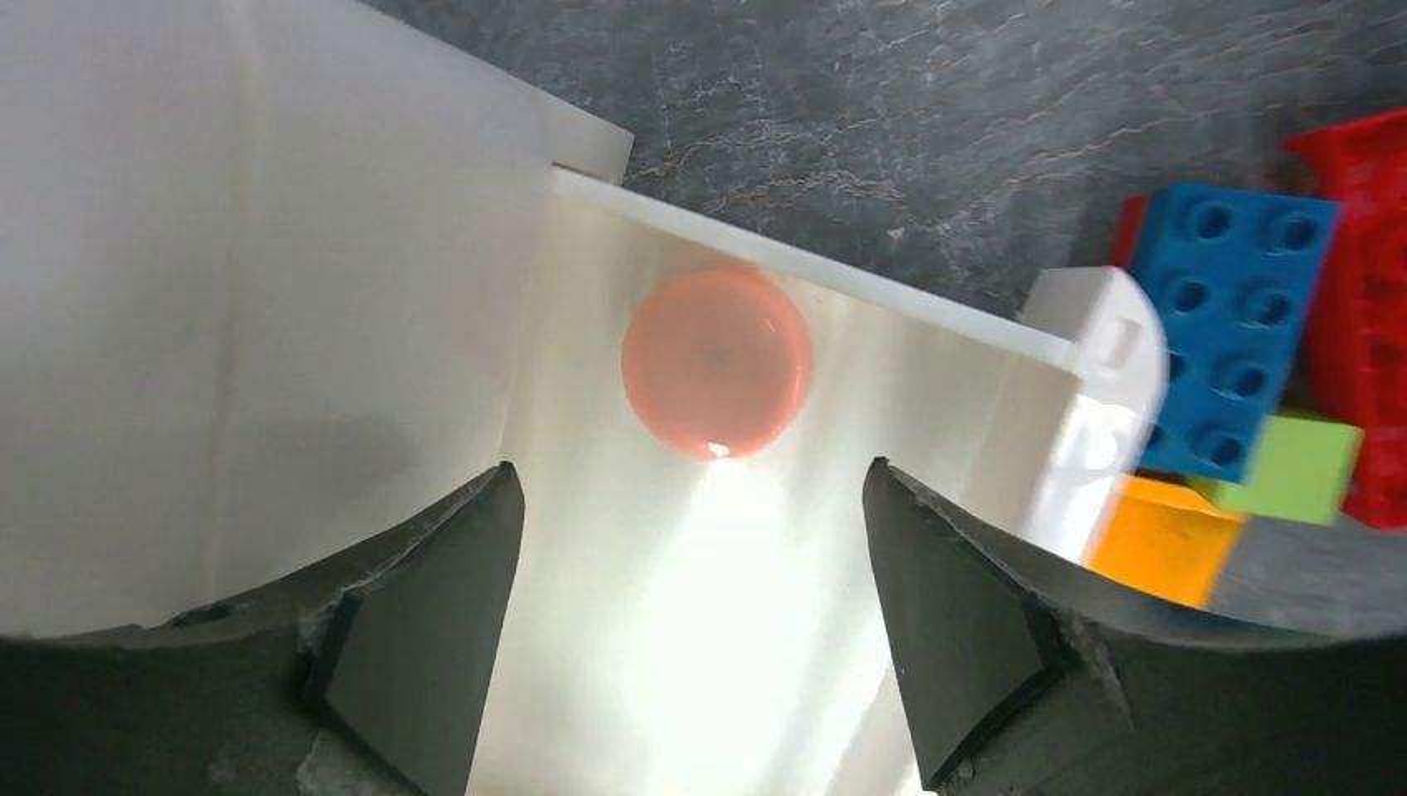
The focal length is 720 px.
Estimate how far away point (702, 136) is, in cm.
22.0
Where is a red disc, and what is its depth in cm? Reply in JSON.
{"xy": [715, 357], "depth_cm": 20.9}
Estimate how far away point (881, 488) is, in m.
0.138
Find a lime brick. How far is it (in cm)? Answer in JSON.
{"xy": [1306, 448], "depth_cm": 16.9}
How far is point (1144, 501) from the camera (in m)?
0.195
